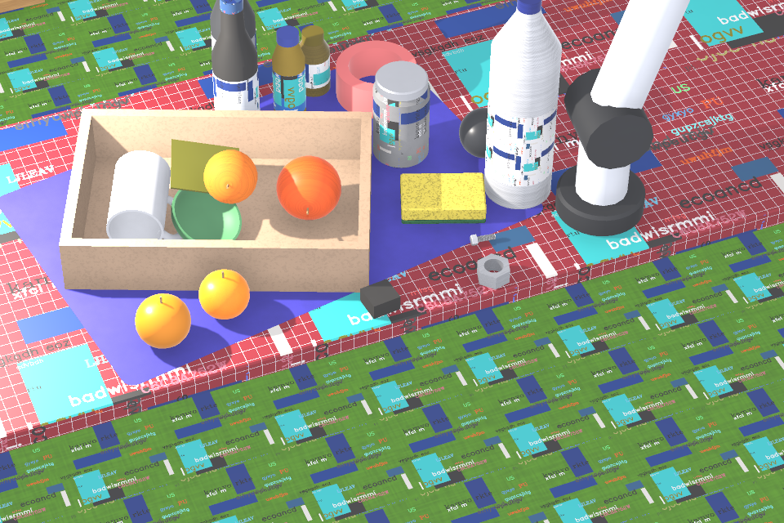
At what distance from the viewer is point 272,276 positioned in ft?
8.771

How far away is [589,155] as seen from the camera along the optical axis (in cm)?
267.0

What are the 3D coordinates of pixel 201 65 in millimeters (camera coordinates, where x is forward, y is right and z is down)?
(3996, -354, -363)

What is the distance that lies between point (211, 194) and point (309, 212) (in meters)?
0.128

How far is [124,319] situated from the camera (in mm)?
2654

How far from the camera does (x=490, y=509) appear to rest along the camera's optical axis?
324.4 centimetres

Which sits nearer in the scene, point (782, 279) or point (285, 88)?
point (285, 88)

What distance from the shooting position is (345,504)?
324.9cm

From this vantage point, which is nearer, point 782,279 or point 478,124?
point 478,124

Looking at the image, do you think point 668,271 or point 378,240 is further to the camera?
point 668,271

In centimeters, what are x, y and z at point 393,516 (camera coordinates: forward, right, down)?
(323.2, 0.2, 38.3)

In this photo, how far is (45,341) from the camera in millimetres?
2627

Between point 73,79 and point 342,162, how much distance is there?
1236 millimetres

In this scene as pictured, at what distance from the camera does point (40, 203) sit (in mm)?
2805

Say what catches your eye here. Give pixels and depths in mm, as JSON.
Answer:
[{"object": "bottle", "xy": [315, 60], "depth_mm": 2919}, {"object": "mug", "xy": [140, 198], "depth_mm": 2682}]

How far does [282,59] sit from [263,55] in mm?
1180

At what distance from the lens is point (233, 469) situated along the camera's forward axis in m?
3.296

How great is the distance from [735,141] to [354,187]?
0.521m
